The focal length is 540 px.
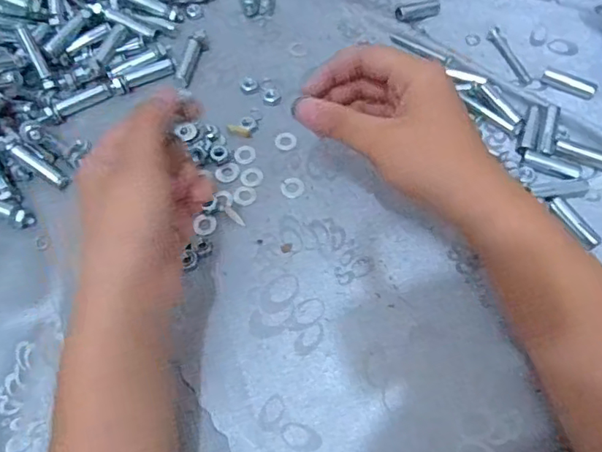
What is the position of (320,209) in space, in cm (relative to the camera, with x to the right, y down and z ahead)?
(1.3, -1.1, 36.9)

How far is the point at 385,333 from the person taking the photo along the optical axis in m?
0.326

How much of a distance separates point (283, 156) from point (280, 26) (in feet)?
0.428

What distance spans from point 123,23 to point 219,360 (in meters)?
0.292

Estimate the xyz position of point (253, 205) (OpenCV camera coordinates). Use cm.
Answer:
(-3.3, -1.5, 37.6)

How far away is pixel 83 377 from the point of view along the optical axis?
0.239m

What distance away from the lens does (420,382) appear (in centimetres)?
31.1

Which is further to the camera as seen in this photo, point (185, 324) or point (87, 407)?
point (185, 324)

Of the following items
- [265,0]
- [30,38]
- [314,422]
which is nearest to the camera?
[314,422]

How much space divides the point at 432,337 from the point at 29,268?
0.269 m

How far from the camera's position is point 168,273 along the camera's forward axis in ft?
0.894

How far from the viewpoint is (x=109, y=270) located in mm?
249

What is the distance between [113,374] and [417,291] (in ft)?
0.609

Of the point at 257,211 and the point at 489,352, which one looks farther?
the point at 257,211

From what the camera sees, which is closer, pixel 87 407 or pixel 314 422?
pixel 87 407

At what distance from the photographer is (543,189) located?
14.45 inches

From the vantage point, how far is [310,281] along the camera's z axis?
344 mm

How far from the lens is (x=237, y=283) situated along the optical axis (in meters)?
0.346

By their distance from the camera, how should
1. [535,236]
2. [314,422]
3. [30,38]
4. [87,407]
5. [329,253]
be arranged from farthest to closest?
[30,38], [329,253], [314,422], [535,236], [87,407]

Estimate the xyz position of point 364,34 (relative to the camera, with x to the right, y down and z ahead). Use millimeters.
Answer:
(52, -159, 445)

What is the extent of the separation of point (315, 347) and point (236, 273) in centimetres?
7.1

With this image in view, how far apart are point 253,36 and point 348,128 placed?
193mm

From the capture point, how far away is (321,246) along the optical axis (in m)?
0.356
